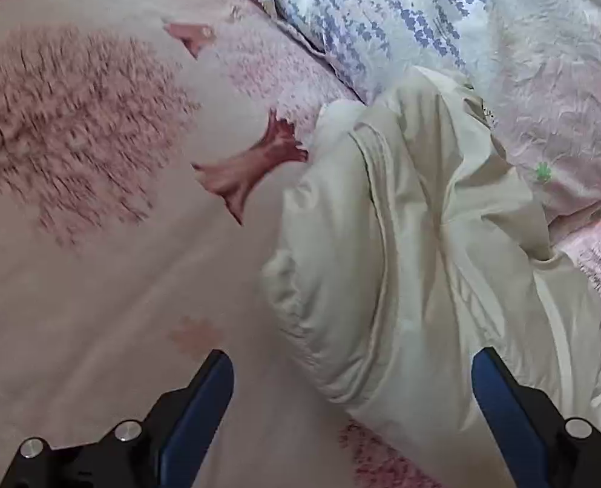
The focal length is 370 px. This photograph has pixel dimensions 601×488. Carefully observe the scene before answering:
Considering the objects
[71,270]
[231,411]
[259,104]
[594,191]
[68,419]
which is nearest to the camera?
[68,419]

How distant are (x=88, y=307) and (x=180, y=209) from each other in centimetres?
6.4

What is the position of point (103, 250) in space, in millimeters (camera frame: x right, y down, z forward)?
(-80, 2, 134)

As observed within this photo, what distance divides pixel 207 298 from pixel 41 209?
8.3 cm

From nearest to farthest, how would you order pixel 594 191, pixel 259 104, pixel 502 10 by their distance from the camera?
pixel 259 104 < pixel 502 10 < pixel 594 191

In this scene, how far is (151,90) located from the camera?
18.0cm

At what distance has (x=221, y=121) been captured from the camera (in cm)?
20.8

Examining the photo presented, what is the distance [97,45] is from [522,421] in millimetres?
244

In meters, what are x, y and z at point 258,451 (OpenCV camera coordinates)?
(-0.021, 0.091, 0.146)

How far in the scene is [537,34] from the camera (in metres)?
0.270

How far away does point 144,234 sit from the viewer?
151mm

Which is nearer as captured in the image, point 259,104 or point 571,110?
point 259,104

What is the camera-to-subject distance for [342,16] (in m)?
0.292

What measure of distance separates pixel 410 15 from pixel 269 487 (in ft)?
1.202

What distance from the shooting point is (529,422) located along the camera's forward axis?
2.59 inches

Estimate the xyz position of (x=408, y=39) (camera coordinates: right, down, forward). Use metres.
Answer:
(0.092, -0.187, 0.291)

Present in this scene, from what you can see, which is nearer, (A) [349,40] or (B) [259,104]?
(B) [259,104]

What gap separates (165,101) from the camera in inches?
7.25

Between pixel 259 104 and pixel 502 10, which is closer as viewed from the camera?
pixel 259 104

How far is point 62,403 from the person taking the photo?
101 mm

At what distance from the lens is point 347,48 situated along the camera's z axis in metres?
0.306

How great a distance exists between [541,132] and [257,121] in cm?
28.8
